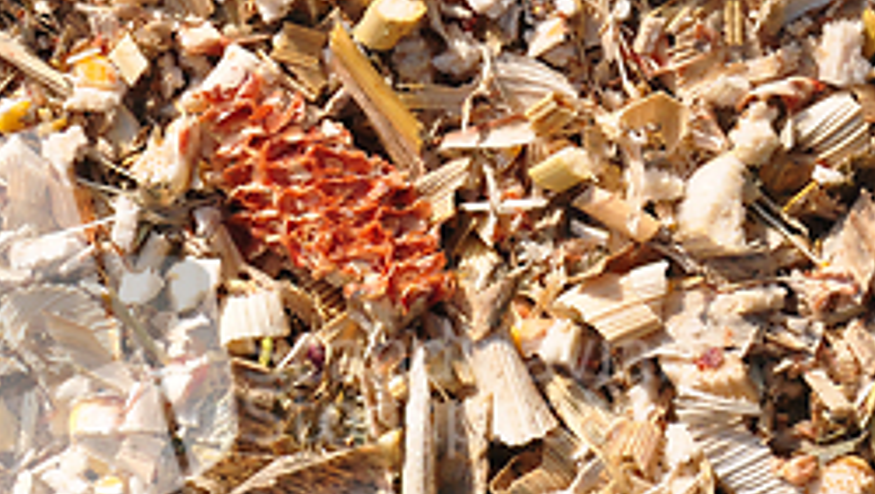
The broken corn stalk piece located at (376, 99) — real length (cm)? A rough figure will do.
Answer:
3 centimeters
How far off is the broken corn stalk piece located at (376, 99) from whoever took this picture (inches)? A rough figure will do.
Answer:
13 inches
